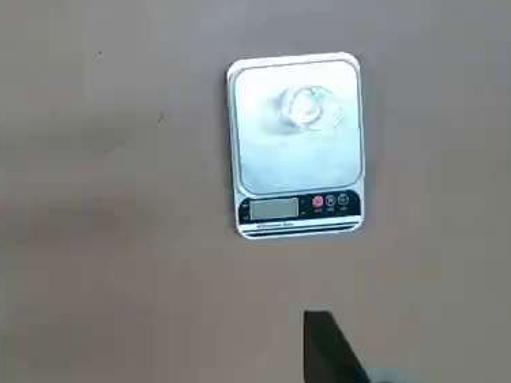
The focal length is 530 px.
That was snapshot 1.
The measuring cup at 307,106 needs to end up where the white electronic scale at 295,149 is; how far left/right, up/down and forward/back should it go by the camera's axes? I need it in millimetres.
11 mm left, 46 mm down, 10 mm forward
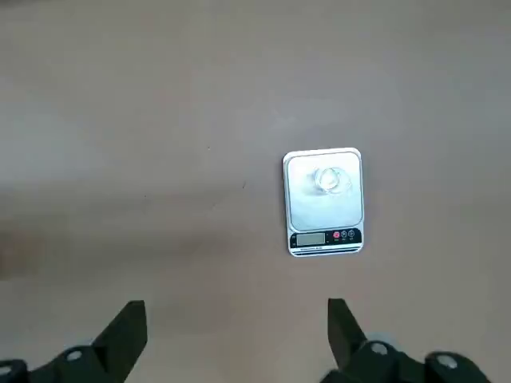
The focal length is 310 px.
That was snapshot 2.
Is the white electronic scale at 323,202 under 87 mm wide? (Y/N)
N
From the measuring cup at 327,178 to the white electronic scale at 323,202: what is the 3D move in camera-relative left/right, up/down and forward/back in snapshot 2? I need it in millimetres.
7 mm left, 43 mm down, 10 mm forward
